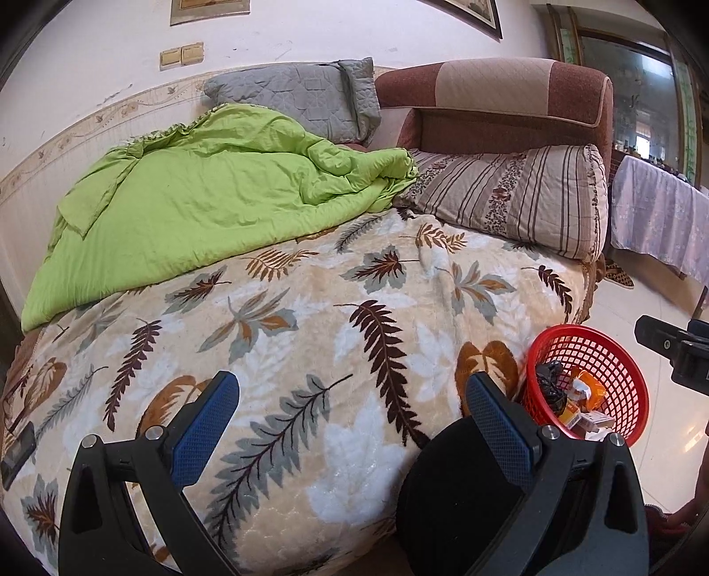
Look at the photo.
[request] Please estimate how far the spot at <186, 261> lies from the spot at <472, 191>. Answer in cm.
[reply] 72.7
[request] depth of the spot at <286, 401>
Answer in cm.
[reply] 26.3
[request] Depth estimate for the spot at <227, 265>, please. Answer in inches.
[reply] 21.9
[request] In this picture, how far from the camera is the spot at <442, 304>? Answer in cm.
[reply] 38.1
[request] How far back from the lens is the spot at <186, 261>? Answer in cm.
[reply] 53.3
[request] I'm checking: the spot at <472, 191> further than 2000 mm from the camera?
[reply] no
